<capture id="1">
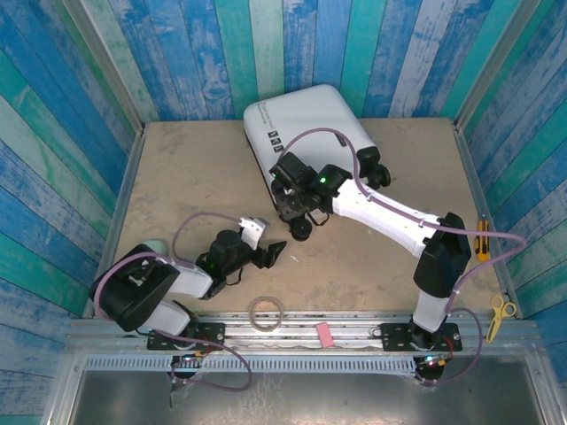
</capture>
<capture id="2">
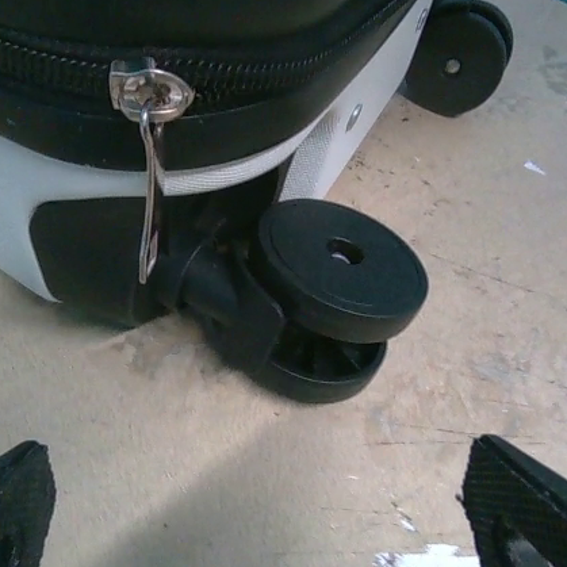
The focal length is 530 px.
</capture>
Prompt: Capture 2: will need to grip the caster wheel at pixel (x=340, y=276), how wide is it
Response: 5.3 centimetres or so.

